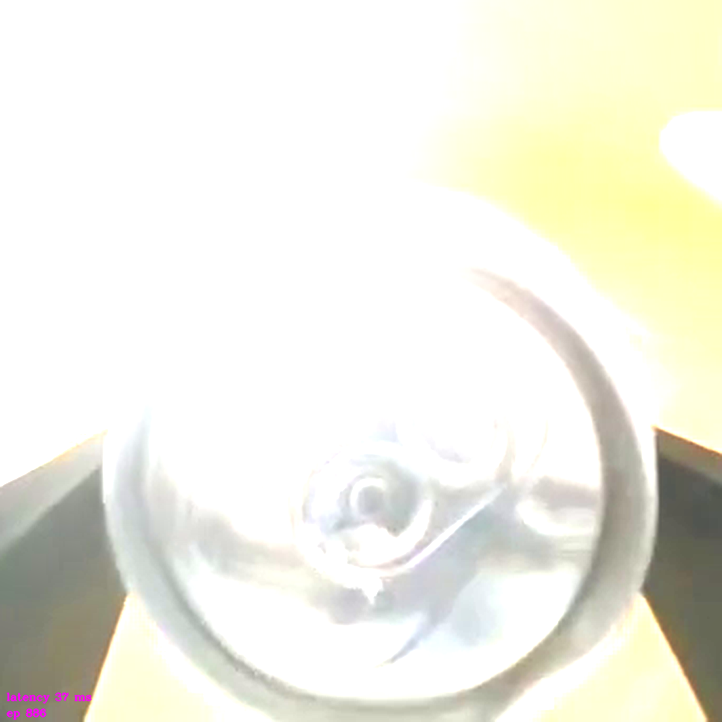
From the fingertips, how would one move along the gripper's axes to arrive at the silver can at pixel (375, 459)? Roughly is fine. 5 millimeters to the left, 19 millimeters up and 32 millimeters back.
